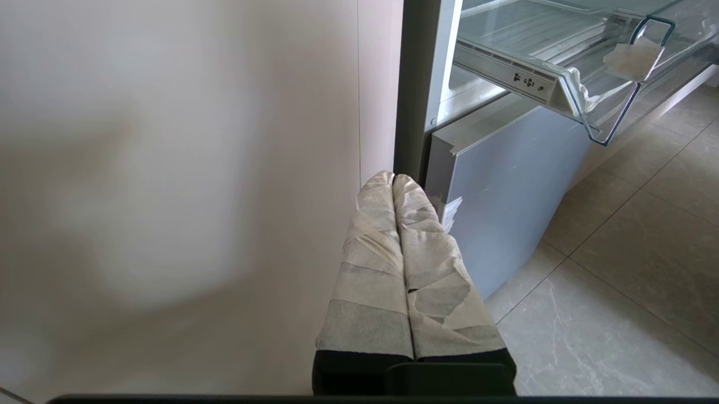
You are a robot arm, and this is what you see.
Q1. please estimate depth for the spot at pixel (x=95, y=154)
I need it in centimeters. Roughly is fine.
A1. Roughly 30 centimeters

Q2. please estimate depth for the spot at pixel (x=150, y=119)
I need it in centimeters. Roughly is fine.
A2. Roughly 31 centimeters

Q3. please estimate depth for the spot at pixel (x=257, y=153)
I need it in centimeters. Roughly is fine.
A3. Roughly 40 centimeters

